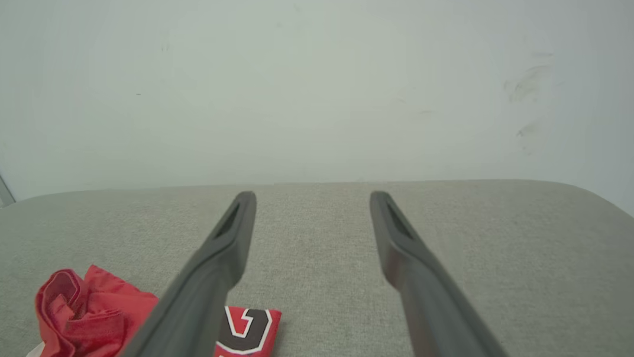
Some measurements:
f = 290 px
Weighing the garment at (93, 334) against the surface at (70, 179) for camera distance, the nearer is the garment at (93, 334).
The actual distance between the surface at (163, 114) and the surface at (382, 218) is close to 0.74 meters.
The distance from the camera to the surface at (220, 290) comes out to 0.07 meters.
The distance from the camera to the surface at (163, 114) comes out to 0.69 meters.
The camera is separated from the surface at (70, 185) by 0.83 meters.
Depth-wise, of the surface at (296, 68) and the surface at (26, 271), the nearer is the surface at (26, 271).
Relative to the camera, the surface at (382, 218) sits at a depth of 0.09 meters.
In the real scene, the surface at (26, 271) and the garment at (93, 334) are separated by 0.24 meters, point to point.
